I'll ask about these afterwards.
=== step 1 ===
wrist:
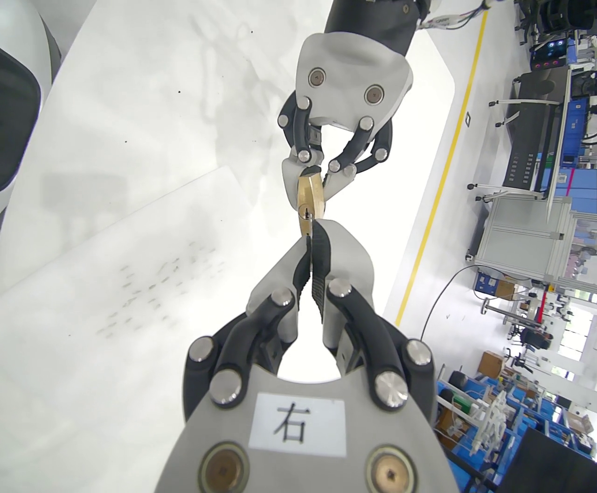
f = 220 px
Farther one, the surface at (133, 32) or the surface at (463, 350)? The surface at (463, 350), I'd say.
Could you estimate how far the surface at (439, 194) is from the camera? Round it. Roughly 2.08 m.
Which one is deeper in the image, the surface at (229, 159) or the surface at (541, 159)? The surface at (541, 159) lies farther out.
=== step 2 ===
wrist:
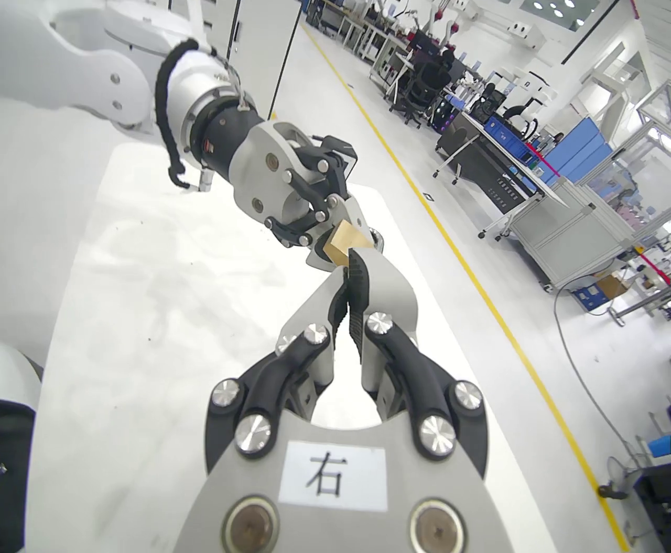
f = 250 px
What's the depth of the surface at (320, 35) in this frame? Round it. That's 5.18 m.
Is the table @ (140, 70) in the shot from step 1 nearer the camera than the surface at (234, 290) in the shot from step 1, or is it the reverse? I'd say the table @ (140, 70) in the shot from step 1.
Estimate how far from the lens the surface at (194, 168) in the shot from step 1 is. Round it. Roughly 0.25 m from the viewpoint.
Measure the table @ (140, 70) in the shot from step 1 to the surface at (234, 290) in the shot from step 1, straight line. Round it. About 0.27 m.
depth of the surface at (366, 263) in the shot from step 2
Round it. It's roughly 0.10 m from the lens.
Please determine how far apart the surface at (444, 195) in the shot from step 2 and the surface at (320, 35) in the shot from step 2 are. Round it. My estimate is 5.06 m.
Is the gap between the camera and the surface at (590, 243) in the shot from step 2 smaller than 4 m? yes
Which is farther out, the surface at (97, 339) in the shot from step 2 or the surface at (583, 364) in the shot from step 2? The surface at (583, 364) in the shot from step 2 is further.
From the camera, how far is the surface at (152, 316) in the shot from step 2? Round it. That's 0.30 m.
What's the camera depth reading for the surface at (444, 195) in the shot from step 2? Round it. Somewhere near 2.96 m.
